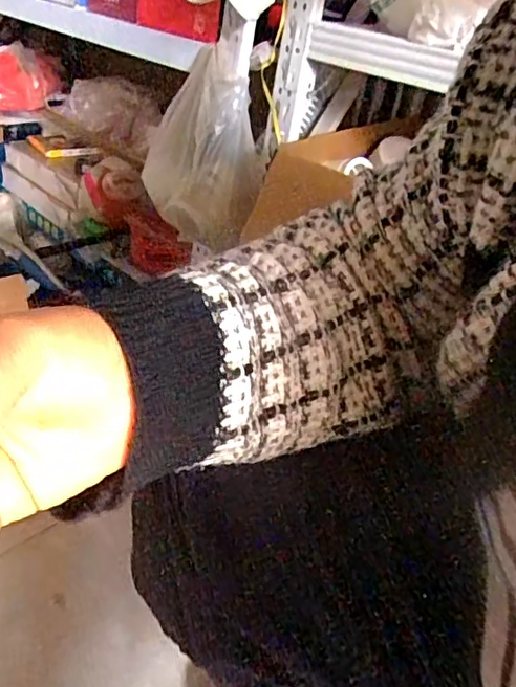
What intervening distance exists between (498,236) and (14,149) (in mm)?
1328

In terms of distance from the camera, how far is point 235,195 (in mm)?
869

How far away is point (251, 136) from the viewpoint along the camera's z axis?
2.836ft

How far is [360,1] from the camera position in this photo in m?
1.003

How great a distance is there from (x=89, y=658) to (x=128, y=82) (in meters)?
1.214

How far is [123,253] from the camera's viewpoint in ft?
3.845

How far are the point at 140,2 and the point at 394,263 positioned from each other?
849 mm

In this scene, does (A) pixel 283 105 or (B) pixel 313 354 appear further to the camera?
(A) pixel 283 105

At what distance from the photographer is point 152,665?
27.88 inches

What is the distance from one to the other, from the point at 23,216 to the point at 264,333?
3.816 ft

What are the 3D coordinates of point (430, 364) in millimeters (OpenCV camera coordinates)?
(91, 9, 328)

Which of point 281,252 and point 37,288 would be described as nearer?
point 281,252

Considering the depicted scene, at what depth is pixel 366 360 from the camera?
0.316 meters

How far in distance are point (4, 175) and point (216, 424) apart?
1.287 meters

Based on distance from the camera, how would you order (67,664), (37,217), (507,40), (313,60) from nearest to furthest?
1. (507,40)
2. (67,664)
3. (313,60)
4. (37,217)

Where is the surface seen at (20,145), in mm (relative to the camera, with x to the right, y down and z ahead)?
(-574, -478, 1313)

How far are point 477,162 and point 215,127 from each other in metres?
0.660

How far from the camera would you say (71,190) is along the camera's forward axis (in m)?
1.197

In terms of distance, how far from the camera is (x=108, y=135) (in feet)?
4.318

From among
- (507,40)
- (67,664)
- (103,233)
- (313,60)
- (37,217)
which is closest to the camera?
(507,40)

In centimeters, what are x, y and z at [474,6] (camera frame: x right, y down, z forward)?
(24.2, -37.5, 62.1)

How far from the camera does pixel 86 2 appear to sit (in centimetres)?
102.5
